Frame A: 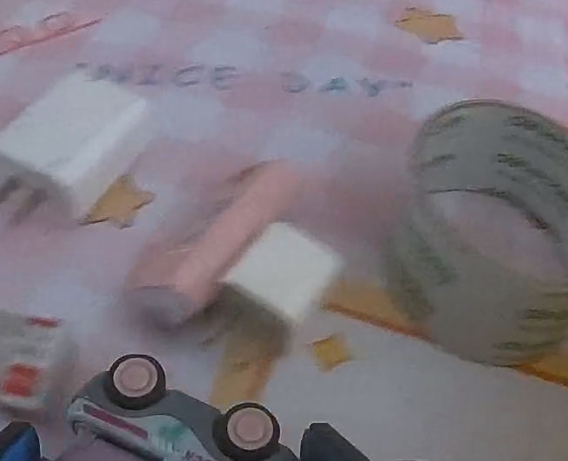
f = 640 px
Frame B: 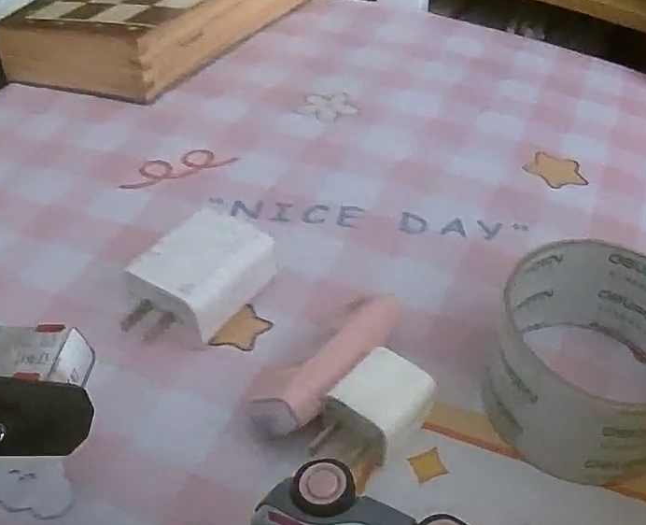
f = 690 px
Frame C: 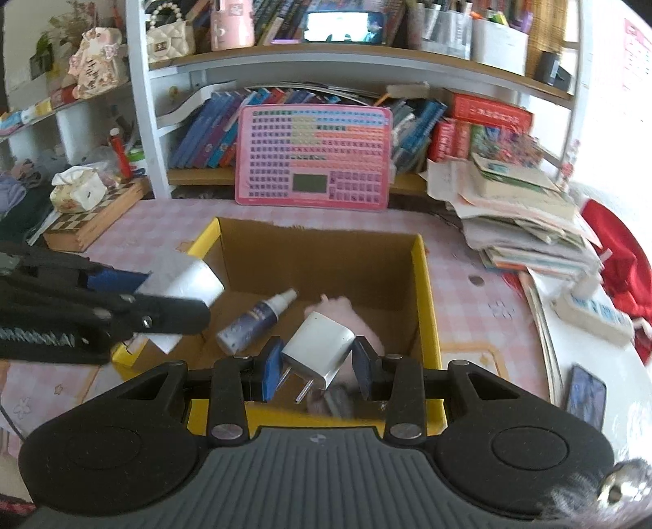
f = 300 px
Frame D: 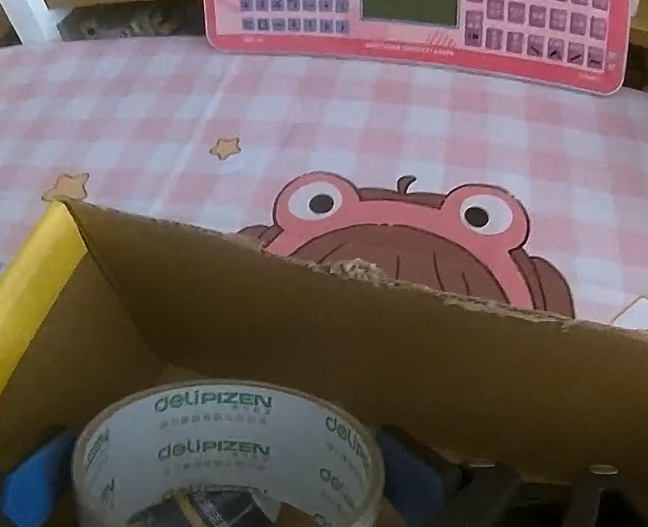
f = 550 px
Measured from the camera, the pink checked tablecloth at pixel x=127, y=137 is 37.3cm away.
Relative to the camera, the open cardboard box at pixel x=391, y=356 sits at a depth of 17.2cm.
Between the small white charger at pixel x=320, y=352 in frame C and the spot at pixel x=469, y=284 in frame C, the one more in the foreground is the small white charger at pixel x=320, y=352 in frame C.
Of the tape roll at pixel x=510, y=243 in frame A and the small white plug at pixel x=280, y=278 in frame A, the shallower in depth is the small white plug.
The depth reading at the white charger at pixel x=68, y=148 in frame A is 21.7cm.
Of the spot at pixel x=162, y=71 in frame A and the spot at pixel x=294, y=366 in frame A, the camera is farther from the spot at pixel x=162, y=71 in frame A.
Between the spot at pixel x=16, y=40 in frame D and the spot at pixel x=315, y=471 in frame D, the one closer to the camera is the spot at pixel x=315, y=471 in frame D.
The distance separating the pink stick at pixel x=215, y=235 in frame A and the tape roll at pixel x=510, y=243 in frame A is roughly 11.8cm.
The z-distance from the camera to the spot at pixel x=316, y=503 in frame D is 12.8cm.
